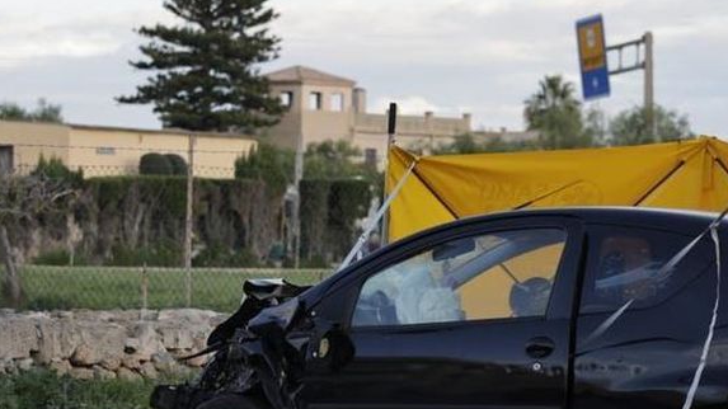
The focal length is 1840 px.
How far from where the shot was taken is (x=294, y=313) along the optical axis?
30.2 ft

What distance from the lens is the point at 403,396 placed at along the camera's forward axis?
885 centimetres

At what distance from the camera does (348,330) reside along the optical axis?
9062 millimetres

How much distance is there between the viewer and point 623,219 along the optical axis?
883cm

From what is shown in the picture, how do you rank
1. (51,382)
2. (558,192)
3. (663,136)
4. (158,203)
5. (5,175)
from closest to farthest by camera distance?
(558,192)
(51,382)
(5,175)
(158,203)
(663,136)

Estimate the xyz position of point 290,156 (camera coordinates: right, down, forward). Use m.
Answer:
(-2.31, -1.50, 58.02)

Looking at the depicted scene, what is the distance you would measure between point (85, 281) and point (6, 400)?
9.47 metres

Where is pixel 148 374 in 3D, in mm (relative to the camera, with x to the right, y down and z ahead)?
(-1892, 1488, 16236)

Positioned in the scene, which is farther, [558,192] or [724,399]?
[558,192]

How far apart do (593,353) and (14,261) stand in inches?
600

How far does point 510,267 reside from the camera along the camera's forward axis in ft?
29.4

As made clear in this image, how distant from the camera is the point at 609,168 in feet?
39.9

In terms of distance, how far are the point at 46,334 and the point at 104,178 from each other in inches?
598

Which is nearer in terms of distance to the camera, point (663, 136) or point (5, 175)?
point (5, 175)

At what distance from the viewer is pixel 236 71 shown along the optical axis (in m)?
74.0

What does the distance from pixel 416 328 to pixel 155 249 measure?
2004 cm

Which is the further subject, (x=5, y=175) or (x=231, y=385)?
(x=5, y=175)

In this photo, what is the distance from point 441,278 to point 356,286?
1.40ft

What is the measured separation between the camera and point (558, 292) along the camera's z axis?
8734 millimetres

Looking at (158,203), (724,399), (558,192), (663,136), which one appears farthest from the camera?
(663,136)

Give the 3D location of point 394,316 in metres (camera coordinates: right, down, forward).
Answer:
(0.15, 0.55, 9.05)

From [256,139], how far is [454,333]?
56.6 metres

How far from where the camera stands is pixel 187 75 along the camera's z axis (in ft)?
243
